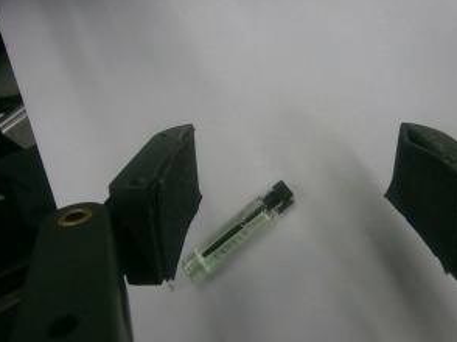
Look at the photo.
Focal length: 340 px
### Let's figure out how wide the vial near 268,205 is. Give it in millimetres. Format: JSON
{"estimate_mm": 10}

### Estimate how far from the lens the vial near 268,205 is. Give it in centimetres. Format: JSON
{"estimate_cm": 13.3}

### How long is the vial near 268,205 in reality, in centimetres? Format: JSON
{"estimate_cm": 5.3}

